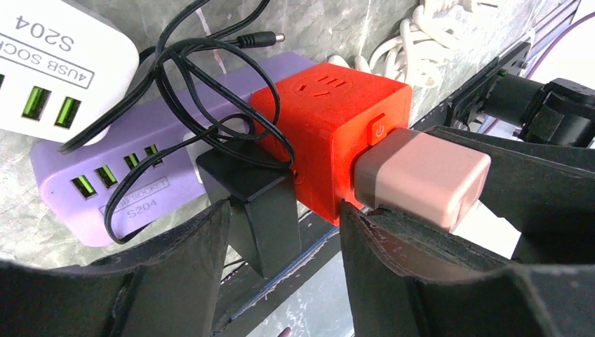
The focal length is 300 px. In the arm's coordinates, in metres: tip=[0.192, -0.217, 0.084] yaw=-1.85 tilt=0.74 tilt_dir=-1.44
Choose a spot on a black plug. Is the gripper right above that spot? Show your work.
Black plug: pixel (256, 203)
Spot straight below the gripper: (283, 205)
Error right in the picture ~ -0.015 m
Error up in the picture ~ 0.010 m
Picture right, in the arm's axes = (cos(yaw), sin(yaw)) = (cos(-1.85), sin(-1.85)) = (-0.276, -0.961)
Picture up, in the arm's axes = (-sin(yaw), cos(yaw)) = (0.961, -0.276)
Move = error right * picture right + error up * picture up = -0.015 * (-0.276, -0.961) + 0.010 * (0.961, -0.276) = (0.014, 0.012) m
Goal = tip + move = (0.192, -0.217) + (0.014, 0.012) = (0.206, -0.205) m
Distance to move = sqrt(0.014**2 + 0.012**2) = 0.018 m
Lined up (within 0.02 m)? 0.018 < 0.02, so yes
